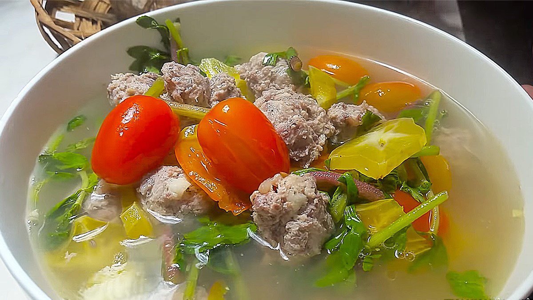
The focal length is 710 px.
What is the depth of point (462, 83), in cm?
30.3
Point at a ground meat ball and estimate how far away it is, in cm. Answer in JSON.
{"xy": [292, 214], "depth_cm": 23.8}
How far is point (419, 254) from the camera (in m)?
0.247
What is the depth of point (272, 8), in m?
0.320
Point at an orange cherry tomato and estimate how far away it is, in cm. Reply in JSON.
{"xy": [242, 144], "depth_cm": 24.2}
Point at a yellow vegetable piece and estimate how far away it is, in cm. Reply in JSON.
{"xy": [379, 148], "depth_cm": 25.9}
